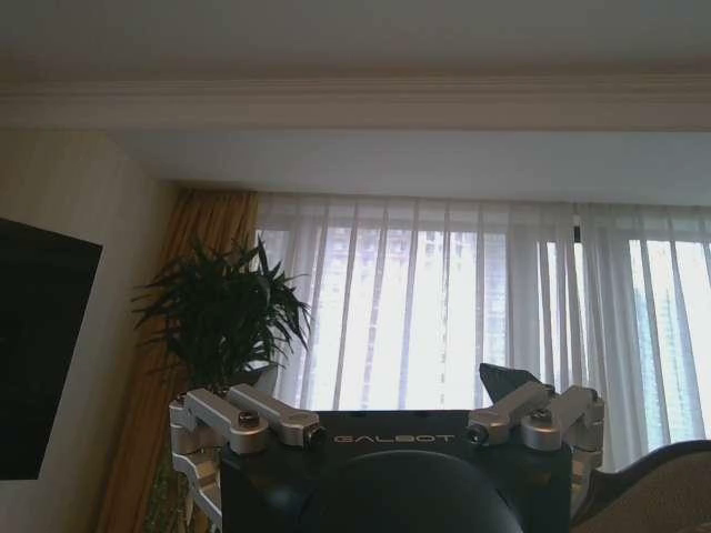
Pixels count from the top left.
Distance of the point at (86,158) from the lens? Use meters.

2.11 m or so.

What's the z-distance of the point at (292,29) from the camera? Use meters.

About 1.73 m.

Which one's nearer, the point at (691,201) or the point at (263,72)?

The point at (263,72), I think.

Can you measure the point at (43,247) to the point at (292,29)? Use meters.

1.32 m or so.

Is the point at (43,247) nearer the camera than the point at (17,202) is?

yes

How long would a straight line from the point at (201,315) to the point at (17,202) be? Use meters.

Around 1.13 m.

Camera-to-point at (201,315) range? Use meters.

Roughly 1.77 m.

